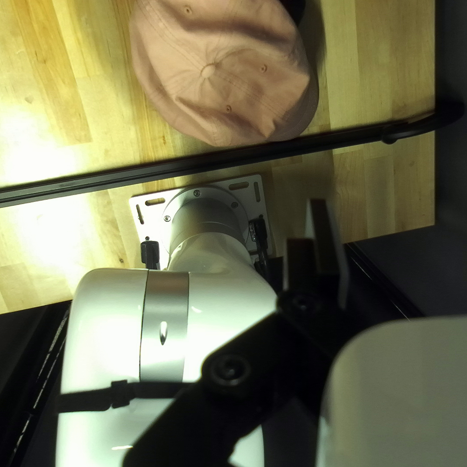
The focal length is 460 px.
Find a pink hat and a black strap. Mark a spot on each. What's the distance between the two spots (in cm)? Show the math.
Pink hat: at (218, 55), depth: about 44.2 cm
Black strap: at (88, 401), depth: about 33.9 cm
Difference across the image: about 31.0 cm
Depth difference = 44.2 - 33.9 = 10.3 cm
Total distance = sqrt(difference across the image^2 + depth difference^2) = sqrt(31.0^2 + 10.3^2) = 32.7 cm
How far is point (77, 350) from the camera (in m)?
0.350
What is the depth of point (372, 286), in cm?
105.9
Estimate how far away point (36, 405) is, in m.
1.078
